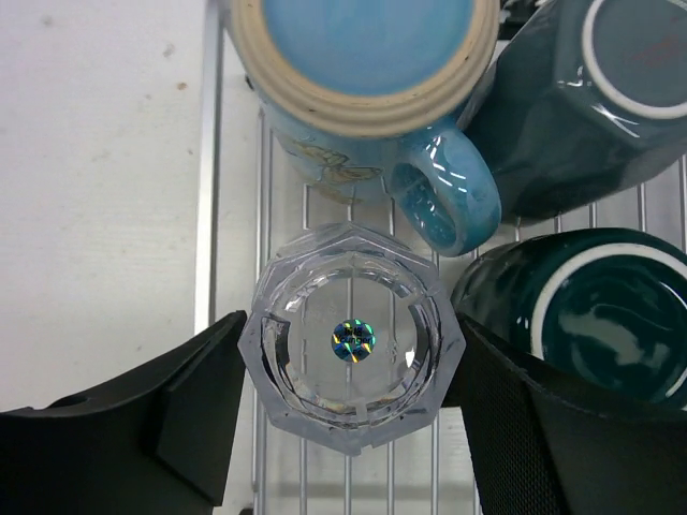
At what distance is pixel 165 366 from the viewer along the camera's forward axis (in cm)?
9.5

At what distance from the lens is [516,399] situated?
8.8 cm

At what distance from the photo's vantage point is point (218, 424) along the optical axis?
113 millimetres

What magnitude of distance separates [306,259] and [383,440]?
0.060 meters

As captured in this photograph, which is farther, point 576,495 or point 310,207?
point 310,207

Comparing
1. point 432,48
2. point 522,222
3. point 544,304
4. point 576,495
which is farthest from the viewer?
point 522,222

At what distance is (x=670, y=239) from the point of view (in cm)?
27.9

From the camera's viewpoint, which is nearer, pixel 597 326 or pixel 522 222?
pixel 597 326

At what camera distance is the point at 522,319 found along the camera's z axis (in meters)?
0.150

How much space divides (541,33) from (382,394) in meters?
0.127

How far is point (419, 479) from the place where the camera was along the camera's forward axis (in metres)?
0.271

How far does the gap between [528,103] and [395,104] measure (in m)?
0.052

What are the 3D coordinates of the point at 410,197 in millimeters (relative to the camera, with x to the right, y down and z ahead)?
(29, -33, 211)

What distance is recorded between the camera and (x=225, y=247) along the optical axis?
28.4 centimetres

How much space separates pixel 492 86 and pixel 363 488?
246 millimetres

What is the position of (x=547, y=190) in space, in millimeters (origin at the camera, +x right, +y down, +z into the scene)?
(80, -30, 172)

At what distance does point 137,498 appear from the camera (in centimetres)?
7.3

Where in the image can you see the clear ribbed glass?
(349, 323)
